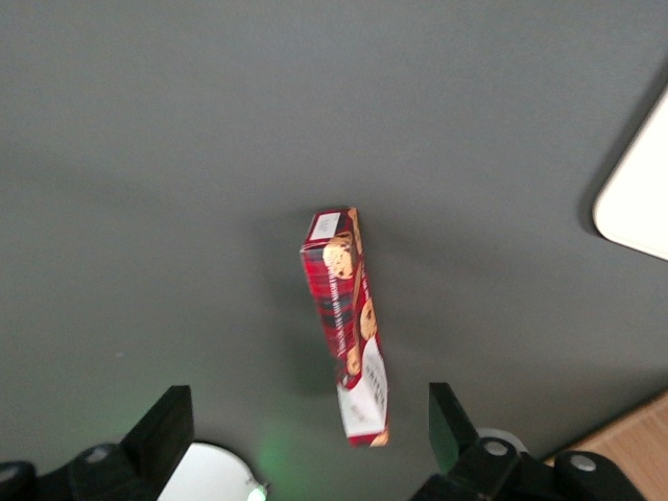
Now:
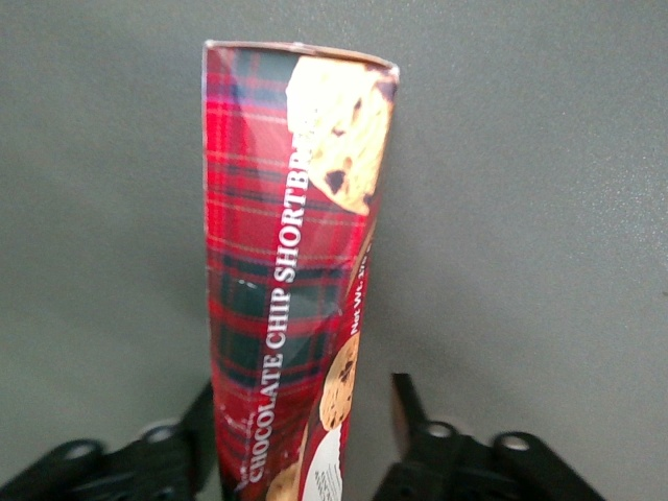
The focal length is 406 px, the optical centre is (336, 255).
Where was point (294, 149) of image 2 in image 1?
[329, 269]
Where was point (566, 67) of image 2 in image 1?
[416, 179]
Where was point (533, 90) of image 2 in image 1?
[407, 190]
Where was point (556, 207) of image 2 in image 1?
[432, 227]
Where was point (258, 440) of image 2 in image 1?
[340, 341]
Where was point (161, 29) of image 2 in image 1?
[262, 209]
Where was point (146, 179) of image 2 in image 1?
[270, 261]
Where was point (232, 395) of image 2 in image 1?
[330, 327]
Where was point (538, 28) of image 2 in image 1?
[400, 169]
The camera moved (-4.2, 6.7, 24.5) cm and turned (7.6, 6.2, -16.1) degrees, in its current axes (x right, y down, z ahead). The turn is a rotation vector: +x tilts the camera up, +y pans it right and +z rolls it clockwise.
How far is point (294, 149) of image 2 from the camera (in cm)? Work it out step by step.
In image 1: (329, 269)
Lens distortion: small
With the camera's turn undone = (329, 269) rotated by (-7.6, -6.2, 16.1) degrees = (274, 314)
Shift in y = 314 - 149 = 165 px
Pixels from centre = 314 - 255 = 59 px
Depth = (focal length * move down - pixels from centre * move ahead) / shift = (406 * 6.7 - 59 * 24.5) / 165 = (2720.2 - 1445.5) / 165 = 1274.7 / 165 = 7.7 cm
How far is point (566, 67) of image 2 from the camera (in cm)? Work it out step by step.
In image 1: (416, 179)
Lens distortion: small
With the camera's turn undone = (416, 179) rotated by (-7.6, -6.2, 16.1) degrees = (381, 252)
Shift in x = 381 - 566 = -185 px
Pixels from centre = 381 - 336 = 45 px
Depth = (focal length * move right - pixels from centre * move ahead) / shift = (406 * (-4.2) - 45 * 24.5) / (-185) = (-1705.2 - 1102.5) / (-185) = -2807.7 / (-185) = 15.2 cm
